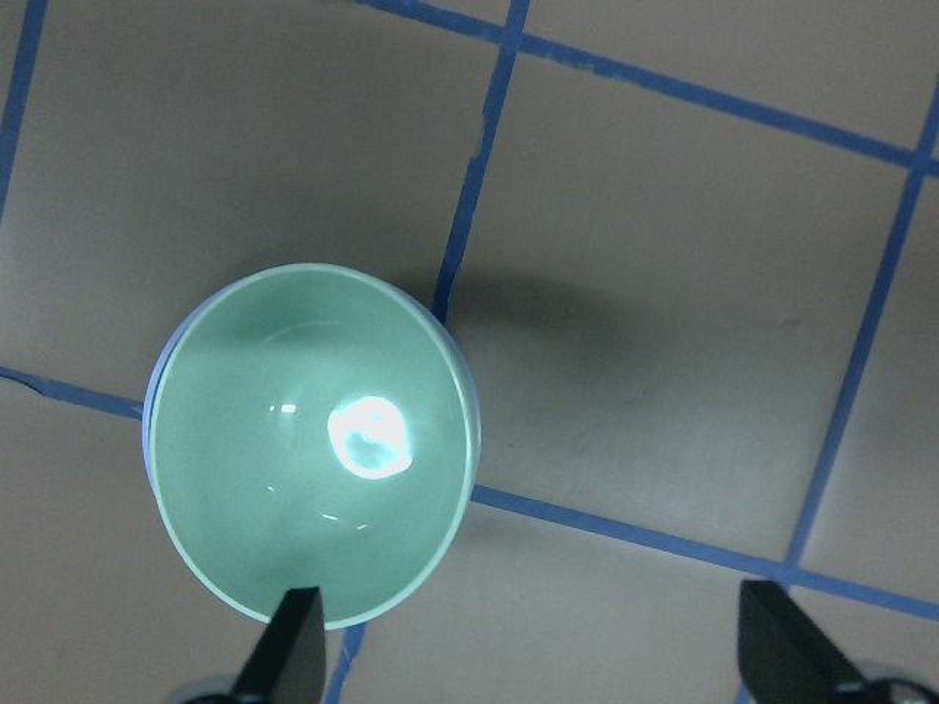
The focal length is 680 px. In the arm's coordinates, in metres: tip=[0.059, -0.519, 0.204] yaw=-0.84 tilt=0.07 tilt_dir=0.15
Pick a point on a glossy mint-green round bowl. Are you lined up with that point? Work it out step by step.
Glossy mint-green round bowl: pixel (311, 407)
Where the gripper would land: (484, 436)
Error right in the picture: about -0.092 m
Error up in the picture: about 0.020 m
Picture right, in the arm's axes = (cos(yaw), sin(yaw)) = (cos(-0.84), sin(-0.84)) = (0.667, -0.745)
Picture up, in the arm's axes = (-sin(yaw), cos(yaw)) = (0.745, 0.667)
Move = error right * picture right + error up * picture up = -0.092 * (0.667, -0.745) + 0.020 * (0.745, 0.667) = (-0.046, 0.082) m
New position = tip + move = (0.059, -0.519) + (-0.046, 0.082) = (0.013, -0.437) m
Length of the move = sqrt((-0.046)^2 + 0.082^2) = 0.094 m
Lined up (within 0.02 m)? 0.094 >= 0.02, so no
